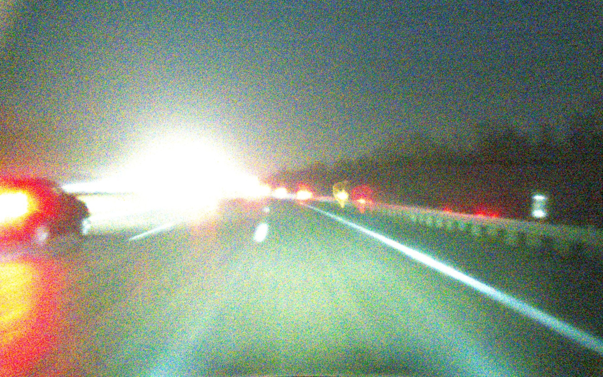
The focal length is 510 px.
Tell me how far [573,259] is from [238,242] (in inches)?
336

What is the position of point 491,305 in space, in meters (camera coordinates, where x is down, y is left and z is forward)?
(1.53, -2.48, 6.79)

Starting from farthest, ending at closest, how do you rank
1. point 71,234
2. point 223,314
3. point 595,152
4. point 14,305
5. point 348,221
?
point 595,152
point 348,221
point 71,234
point 14,305
point 223,314

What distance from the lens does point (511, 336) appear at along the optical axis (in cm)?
537

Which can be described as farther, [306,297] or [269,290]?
[269,290]

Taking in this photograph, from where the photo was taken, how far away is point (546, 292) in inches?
300

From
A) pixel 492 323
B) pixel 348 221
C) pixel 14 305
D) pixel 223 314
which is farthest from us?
pixel 348 221

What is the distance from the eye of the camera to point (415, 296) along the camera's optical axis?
7332 mm

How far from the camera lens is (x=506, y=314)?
20.9ft

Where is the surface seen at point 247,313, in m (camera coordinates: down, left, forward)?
(1.50, 0.73, 6.25)

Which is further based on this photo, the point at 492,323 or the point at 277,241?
the point at 277,241

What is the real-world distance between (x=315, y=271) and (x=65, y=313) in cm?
423

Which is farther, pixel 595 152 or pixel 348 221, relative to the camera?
pixel 595 152

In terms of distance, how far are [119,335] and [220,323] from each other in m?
1.09

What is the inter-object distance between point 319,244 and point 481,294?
653cm

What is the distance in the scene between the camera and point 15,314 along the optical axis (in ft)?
19.9

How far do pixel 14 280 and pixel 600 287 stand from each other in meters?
9.49

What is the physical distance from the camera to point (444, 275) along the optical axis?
9.42 metres

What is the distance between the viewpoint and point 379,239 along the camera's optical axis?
15.7 m

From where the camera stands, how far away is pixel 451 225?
2002 centimetres

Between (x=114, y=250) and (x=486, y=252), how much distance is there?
352 inches

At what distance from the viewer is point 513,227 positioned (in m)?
14.5

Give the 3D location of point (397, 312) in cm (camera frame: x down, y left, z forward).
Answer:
(151, -113, 632)
